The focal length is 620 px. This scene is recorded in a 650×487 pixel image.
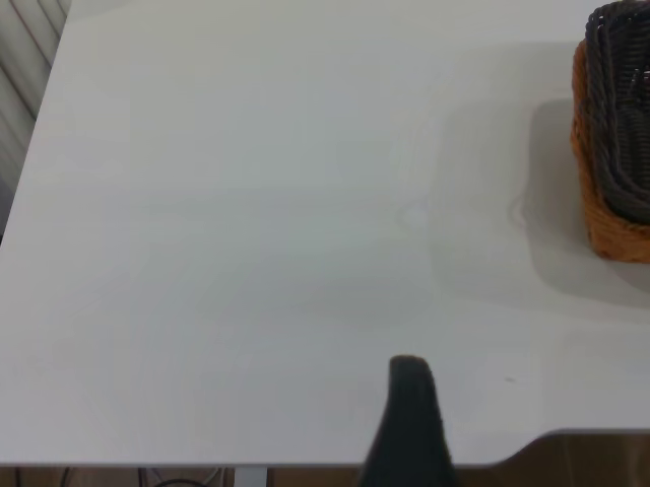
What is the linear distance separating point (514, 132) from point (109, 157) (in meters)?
0.372

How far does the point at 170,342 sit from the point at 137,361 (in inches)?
1.09

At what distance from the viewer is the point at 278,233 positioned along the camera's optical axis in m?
0.532

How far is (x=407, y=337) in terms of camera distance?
0.487m

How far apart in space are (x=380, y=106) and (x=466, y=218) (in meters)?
0.143

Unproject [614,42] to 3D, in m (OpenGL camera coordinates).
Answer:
(0.224, 0.166, -0.498)

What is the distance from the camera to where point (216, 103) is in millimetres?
598

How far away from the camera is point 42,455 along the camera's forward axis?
17.79 inches

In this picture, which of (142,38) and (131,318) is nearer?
(131,318)

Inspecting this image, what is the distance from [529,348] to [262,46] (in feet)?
1.275

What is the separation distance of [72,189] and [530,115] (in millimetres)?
422

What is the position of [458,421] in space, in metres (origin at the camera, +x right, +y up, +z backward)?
(0.092, -0.125, -0.455)

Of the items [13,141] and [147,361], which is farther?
[13,141]

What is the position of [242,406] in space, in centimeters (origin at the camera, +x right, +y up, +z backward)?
(-6.7, -11.6, -46.5)

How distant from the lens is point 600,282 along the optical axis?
506 mm

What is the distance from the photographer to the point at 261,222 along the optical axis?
1.765 feet

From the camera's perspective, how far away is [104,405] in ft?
1.535

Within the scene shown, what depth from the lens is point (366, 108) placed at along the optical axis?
0.593 meters

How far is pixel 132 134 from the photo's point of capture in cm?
58.3

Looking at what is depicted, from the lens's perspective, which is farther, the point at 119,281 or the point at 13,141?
the point at 13,141

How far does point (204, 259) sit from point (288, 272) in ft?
0.237
